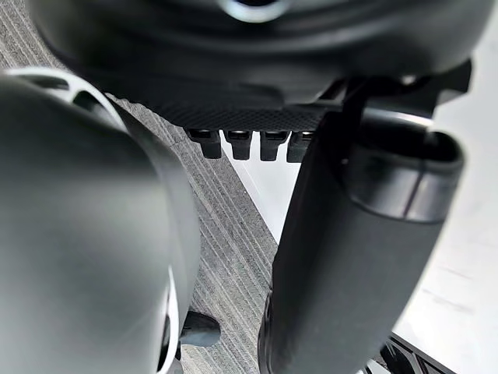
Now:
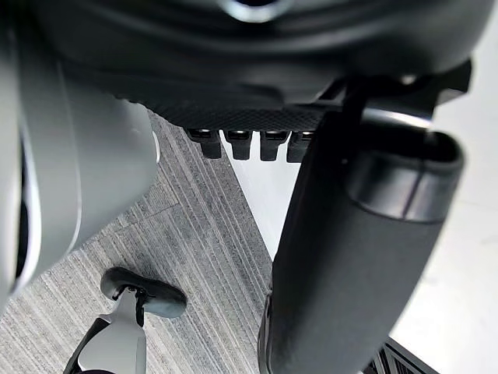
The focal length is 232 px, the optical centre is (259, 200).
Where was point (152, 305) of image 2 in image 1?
[188, 337]
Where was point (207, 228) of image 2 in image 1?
[231, 255]
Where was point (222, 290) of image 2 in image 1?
[253, 314]
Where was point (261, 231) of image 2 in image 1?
hidden
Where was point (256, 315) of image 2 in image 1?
hidden
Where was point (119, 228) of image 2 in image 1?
hidden
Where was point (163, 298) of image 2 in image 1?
[198, 329]
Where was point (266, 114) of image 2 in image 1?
on the gripper
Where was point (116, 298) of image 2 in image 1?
hidden
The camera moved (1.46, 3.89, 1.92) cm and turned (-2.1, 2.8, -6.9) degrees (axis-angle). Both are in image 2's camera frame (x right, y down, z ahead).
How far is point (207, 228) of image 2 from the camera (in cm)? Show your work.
Same point in image 1: (231, 255)
Lens distortion: small
Corrected for the turn = (231, 255) rotated by (2.1, -2.8, 6.9) degrees = (214, 242)
Shift in y = 242 - 228 = 14 px
Pixels from centre = 242 - 200 = 42 px
Depth = (focal length * move down - pixels from centre * move ahead) / shift = (232 * 3.89 - 42 * 1.92) / 14 = (902.48 - 80.64) / 14 = 821.84 / 14 = 58.7 cm
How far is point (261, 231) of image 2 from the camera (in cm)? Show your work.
Same point in image 1: hidden, so can't triangulate
Depth ~ 60.4 cm
